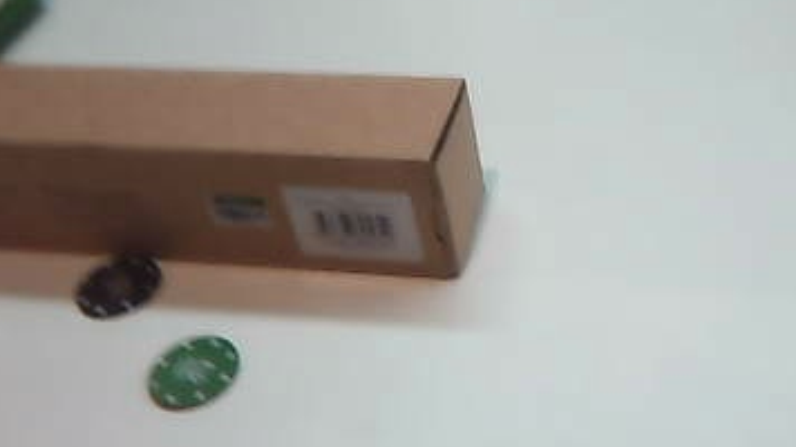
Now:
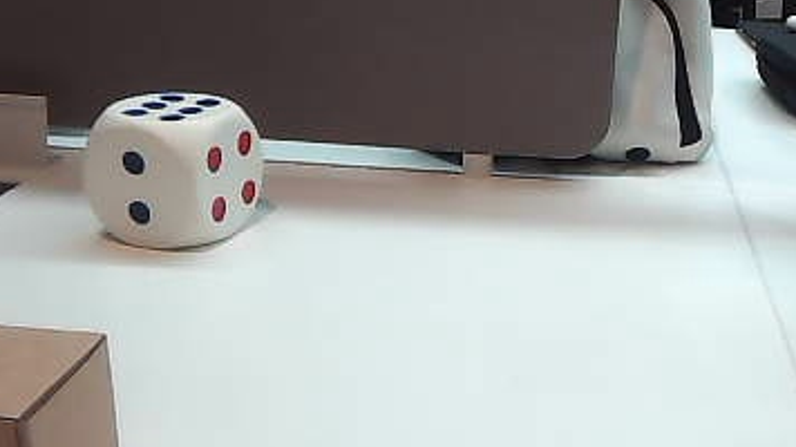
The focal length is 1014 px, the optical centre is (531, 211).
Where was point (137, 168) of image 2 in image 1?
out of view
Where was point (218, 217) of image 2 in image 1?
out of view
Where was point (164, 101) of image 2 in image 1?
out of view
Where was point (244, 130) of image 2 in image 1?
out of view
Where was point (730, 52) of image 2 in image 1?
out of view
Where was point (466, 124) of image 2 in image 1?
out of view
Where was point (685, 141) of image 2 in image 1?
out of view
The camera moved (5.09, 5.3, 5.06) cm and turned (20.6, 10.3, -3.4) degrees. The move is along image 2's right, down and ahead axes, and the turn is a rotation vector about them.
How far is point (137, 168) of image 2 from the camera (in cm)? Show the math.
In image 1: out of view, so can't triangulate
Depth by eye ≈ 61.7 cm
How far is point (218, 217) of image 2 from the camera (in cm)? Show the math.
In image 1: out of view, so can't triangulate
Depth by eye ≈ 64.3 cm
